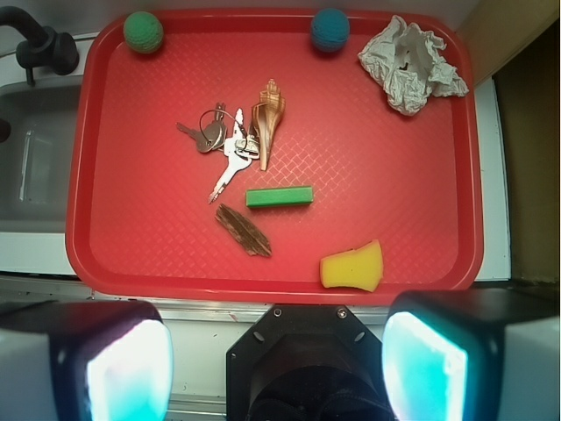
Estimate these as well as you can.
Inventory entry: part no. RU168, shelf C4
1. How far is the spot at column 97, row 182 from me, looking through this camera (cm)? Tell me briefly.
31 cm.
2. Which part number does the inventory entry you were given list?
The part number listed is RU168.
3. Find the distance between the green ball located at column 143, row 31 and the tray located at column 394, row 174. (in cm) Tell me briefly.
I get 30 cm.
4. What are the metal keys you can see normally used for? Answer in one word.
Unlocking
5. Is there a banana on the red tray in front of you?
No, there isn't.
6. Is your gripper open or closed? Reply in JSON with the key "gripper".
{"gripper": "open"}
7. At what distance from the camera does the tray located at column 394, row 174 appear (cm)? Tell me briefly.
Maybe 29 cm.
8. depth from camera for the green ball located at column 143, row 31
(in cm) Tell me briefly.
29 cm or so.
